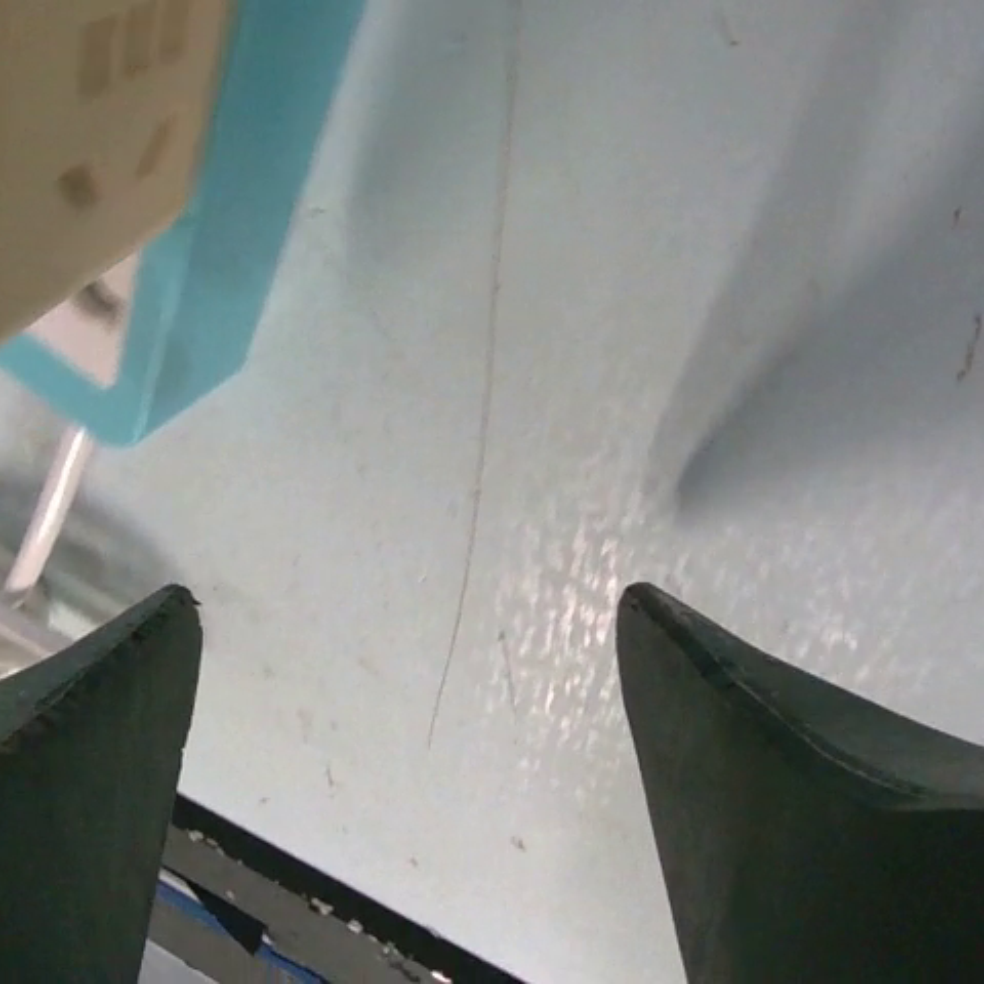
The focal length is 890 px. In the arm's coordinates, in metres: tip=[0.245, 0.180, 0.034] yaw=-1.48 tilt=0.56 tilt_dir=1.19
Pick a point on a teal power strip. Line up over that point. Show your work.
Teal power strip: pixel (206, 275)
Spot straight below the gripper: (481, 504)
Offset right in the image ~ -0.039 m
Offset up in the image ~ 0.049 m
Image right, in the arm's axes = (cos(yaw), sin(yaw)) = (cos(-1.48), sin(-1.48)) = (0.091, -0.996)
Image up, in the arm's axes = (-sin(yaw), cos(yaw)) = (0.996, 0.091)
Move = offset right * image right + offset up * image up = -0.039 * (0.091, -0.996) + 0.049 * (0.996, 0.091) = (0.045, 0.043) m
Goal = tip + move = (0.245, 0.180) + (0.045, 0.043) = (0.290, 0.223) m
Length of the move = sqrt(0.045**2 + 0.043**2) = 0.062 m
Lined up to begin with (within 0.02 m)? 0.062 >= 0.02, so no
